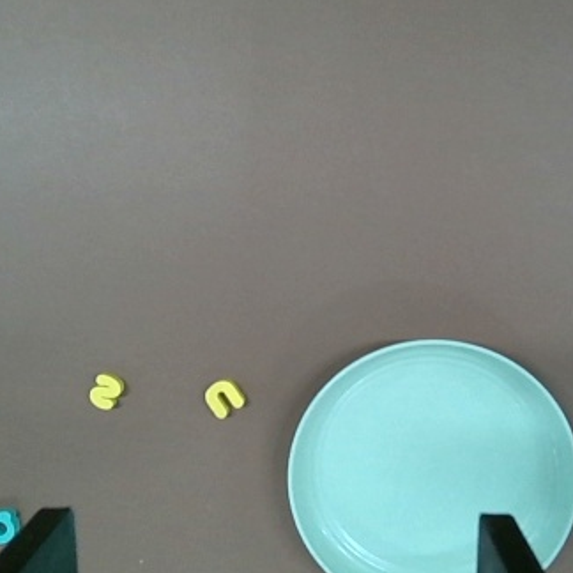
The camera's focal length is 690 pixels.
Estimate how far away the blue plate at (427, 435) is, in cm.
47.8
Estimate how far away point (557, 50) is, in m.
0.452
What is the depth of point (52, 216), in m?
0.485
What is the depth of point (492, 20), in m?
0.452
